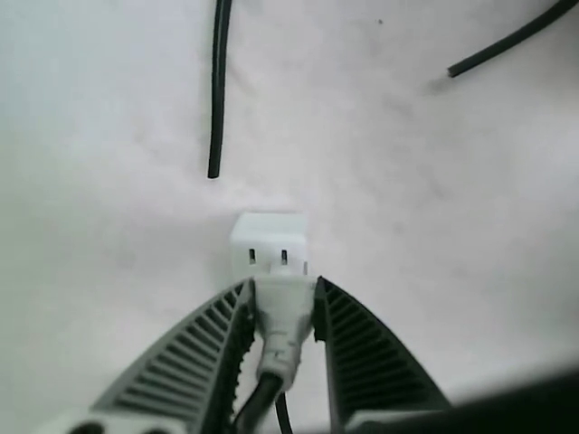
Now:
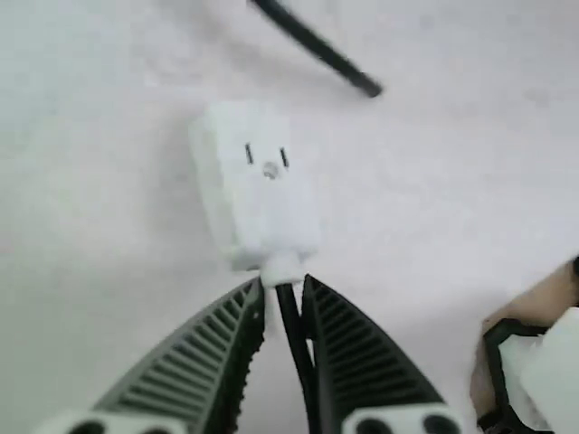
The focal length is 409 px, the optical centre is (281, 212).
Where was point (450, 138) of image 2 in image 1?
hidden
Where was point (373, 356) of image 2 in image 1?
on the gripper
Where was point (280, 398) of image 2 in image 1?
out of view
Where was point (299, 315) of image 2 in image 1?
on the gripper
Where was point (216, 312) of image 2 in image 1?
on the gripper
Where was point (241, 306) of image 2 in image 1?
on the gripper
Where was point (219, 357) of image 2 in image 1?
on the gripper
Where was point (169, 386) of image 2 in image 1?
on the gripper
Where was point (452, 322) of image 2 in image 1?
out of view
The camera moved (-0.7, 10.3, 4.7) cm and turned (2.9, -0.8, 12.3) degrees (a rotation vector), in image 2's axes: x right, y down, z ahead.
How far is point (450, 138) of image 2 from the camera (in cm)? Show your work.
Same point in image 1: hidden, so can't triangulate
Depth by eye ≈ 16.5 cm
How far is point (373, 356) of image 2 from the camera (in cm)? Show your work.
Same point in image 1: it moves with the camera, so can't triangulate
Depth by eye ≈ 9.7 cm
